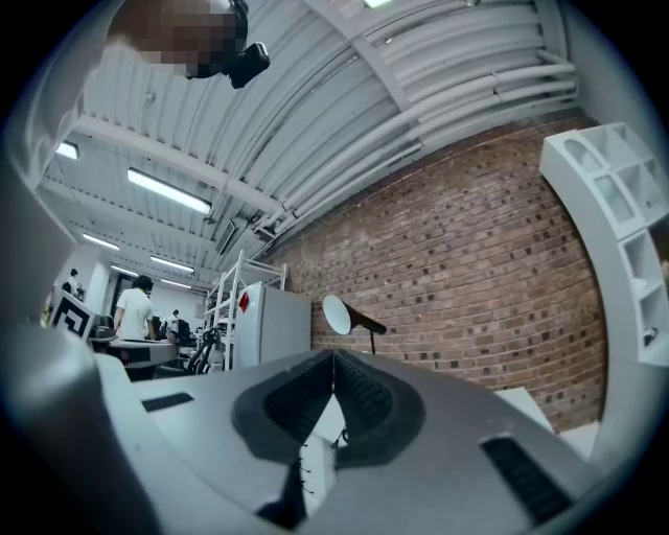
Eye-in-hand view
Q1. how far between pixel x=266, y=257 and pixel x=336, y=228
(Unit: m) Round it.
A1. 1.7

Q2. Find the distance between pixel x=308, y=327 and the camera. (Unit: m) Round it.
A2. 1.4

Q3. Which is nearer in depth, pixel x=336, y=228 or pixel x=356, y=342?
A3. pixel x=356, y=342

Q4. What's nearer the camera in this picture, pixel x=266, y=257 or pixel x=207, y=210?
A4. pixel x=207, y=210

